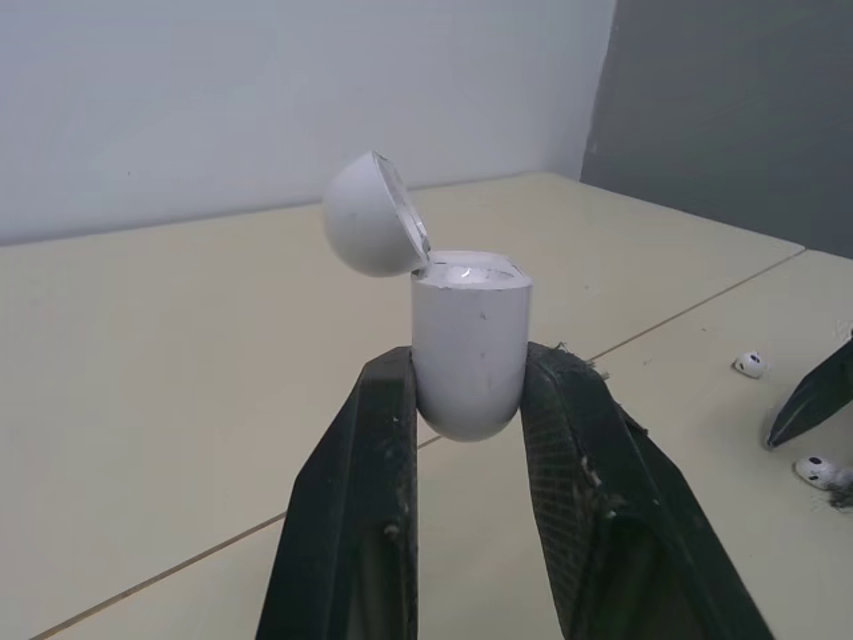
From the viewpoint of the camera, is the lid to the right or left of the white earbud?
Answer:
left
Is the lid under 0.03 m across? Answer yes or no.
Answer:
Yes.
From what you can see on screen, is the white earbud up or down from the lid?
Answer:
down
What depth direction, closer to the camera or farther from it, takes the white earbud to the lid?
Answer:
closer
